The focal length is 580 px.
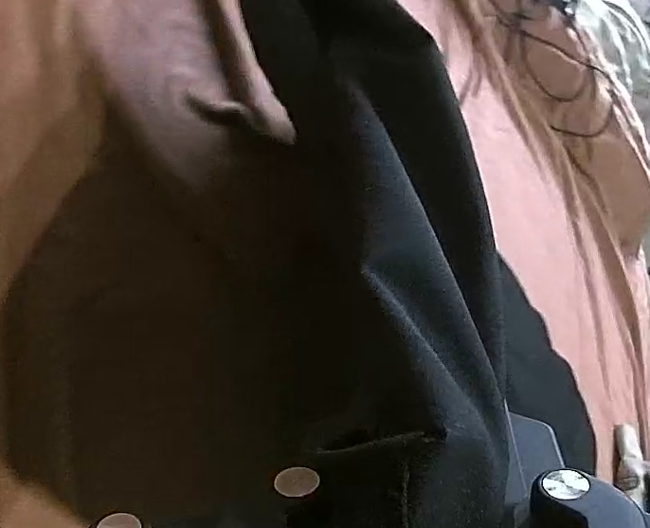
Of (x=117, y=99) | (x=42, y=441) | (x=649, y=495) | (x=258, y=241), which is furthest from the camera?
(x=649, y=495)

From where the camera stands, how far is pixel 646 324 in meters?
1.045

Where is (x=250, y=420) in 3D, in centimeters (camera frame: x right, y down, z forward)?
(-3.8, 7.7, 28.2)

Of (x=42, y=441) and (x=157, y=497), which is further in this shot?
(x=157, y=497)

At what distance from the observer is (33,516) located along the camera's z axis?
18.6cm

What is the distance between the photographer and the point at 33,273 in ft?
0.706

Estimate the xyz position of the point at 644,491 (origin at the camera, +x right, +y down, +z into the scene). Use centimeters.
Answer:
(39.3, 30.2, 62.2)

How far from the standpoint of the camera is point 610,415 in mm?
727

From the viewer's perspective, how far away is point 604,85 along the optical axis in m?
0.857

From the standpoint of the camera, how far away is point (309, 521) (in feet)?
0.272

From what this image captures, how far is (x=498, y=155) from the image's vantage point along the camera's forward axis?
0.647 metres

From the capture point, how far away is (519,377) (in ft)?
1.668

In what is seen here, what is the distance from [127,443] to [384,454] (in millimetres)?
178

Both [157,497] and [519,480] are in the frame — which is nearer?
[519,480]

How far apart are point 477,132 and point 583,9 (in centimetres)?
59.8

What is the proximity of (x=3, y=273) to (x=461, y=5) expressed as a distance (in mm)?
644

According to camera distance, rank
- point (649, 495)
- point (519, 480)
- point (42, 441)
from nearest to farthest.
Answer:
point (519, 480)
point (42, 441)
point (649, 495)

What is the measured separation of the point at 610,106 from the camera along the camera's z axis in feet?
2.874

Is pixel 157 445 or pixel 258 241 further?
pixel 258 241

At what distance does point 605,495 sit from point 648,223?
1.122m

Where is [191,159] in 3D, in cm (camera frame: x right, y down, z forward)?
(-7.0, -5.3, 29.5)

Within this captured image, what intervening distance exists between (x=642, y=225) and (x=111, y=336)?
104.8 centimetres

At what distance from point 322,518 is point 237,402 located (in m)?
0.203
